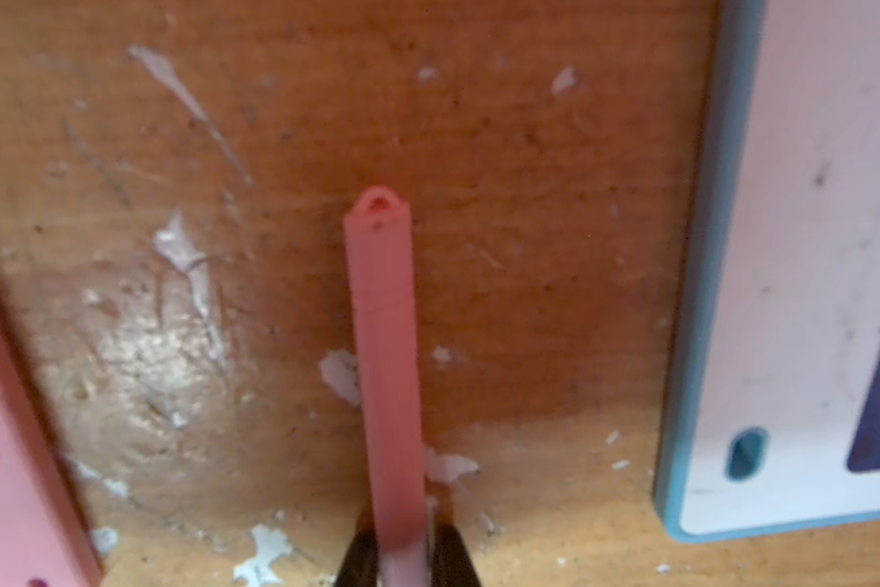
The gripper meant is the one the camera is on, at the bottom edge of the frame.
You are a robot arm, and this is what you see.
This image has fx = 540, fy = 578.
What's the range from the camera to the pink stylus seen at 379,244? 68 mm
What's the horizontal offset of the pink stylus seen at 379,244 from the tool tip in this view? 5 mm to the left
